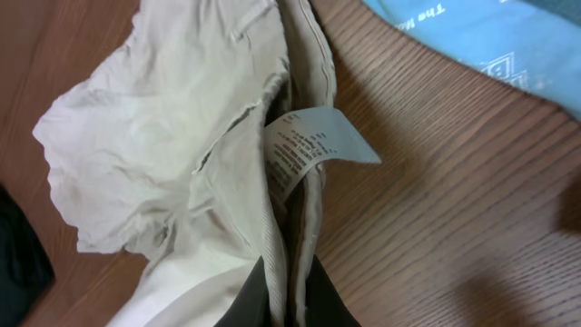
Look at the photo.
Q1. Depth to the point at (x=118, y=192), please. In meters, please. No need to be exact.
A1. 0.44

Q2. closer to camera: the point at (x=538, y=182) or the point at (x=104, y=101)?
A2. point at (x=538, y=182)

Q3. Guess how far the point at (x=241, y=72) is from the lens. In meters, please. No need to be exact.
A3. 0.32

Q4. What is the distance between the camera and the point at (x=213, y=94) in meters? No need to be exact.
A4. 0.34

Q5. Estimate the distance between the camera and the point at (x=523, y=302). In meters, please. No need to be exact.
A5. 0.24

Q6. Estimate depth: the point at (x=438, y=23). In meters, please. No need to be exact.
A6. 0.23

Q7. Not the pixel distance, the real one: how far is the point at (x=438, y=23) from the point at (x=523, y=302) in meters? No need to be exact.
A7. 0.24

